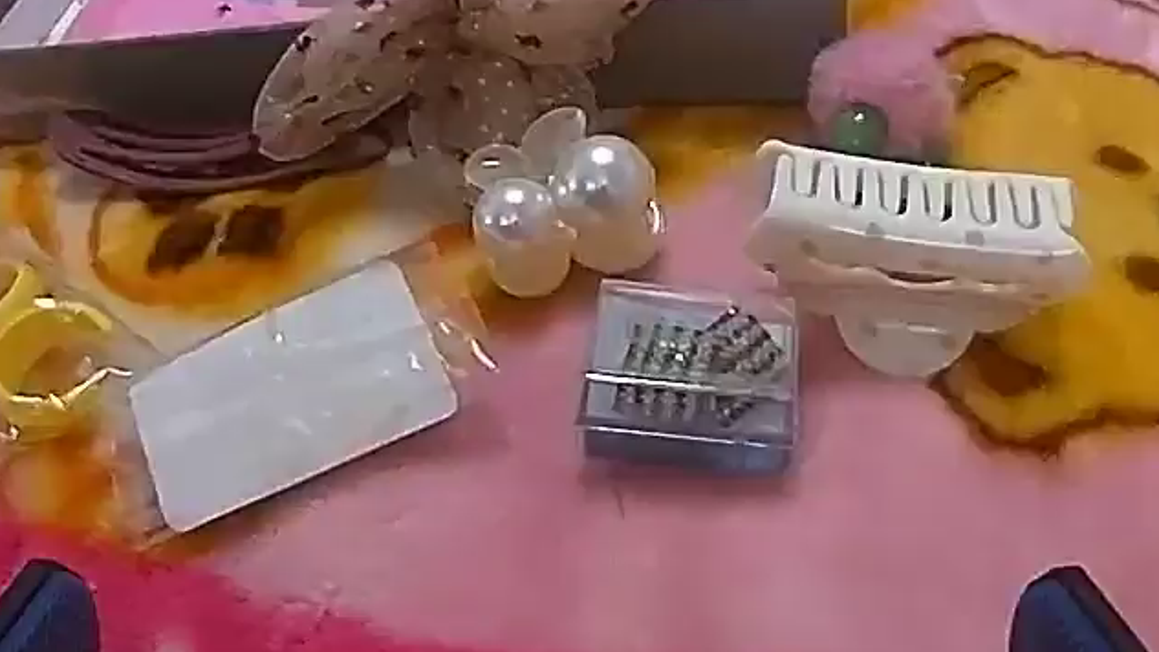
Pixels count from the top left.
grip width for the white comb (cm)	4.7
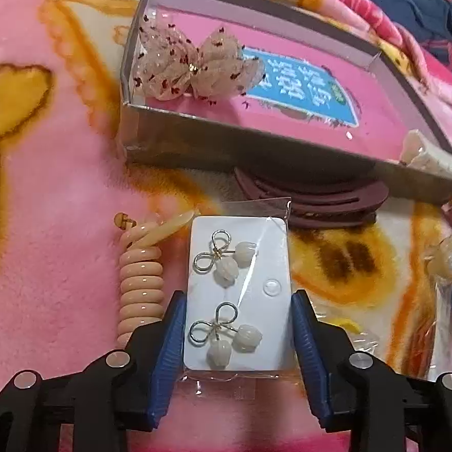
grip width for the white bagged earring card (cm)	3.9
